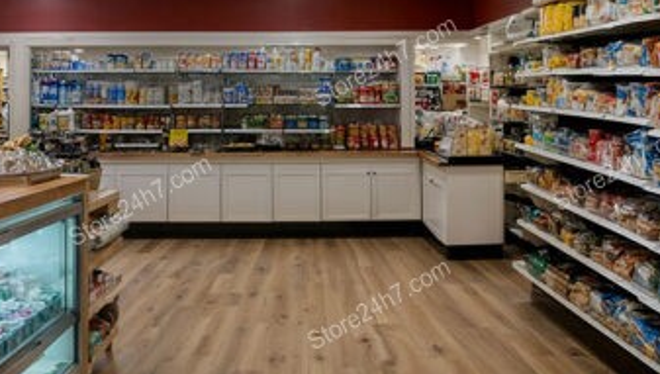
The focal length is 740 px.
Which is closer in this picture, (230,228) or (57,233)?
(57,233)

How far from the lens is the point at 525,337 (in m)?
5.19

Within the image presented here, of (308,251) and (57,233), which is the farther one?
(308,251)

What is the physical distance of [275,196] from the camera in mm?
8704

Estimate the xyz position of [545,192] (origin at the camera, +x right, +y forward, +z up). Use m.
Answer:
(1.59, 5.77, -0.03)

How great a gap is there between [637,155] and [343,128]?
5.10 metres

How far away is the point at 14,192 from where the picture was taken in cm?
314

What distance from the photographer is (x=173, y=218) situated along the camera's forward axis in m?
8.66

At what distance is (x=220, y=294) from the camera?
612 centimetres

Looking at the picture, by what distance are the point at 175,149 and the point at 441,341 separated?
493 centimetres

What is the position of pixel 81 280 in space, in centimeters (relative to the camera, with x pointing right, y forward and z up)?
(-130, 378, -49)

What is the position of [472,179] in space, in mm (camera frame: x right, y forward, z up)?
(1393, 7562, 91)

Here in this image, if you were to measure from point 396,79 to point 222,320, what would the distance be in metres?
4.83

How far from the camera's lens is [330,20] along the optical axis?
913 cm

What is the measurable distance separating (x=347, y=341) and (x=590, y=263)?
1.63 meters

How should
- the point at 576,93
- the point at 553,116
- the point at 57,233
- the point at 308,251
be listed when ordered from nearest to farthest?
the point at 57,233, the point at 576,93, the point at 553,116, the point at 308,251

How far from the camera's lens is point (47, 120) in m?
8.82

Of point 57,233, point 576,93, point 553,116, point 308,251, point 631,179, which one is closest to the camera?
point 57,233

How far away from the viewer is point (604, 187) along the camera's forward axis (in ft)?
16.8

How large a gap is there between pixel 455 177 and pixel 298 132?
7.92ft

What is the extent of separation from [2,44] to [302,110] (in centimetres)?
383

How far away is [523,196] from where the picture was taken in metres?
8.04

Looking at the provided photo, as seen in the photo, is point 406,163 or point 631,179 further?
point 406,163
